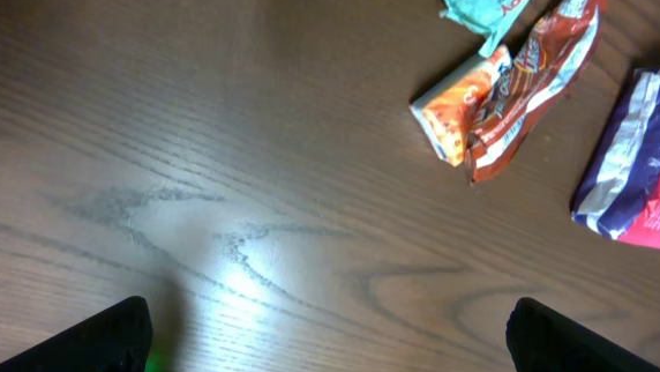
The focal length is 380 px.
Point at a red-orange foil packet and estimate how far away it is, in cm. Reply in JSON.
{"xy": [552, 58], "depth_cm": 25.2}
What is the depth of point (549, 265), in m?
0.35
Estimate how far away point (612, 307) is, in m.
0.38
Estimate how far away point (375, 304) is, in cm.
33.1
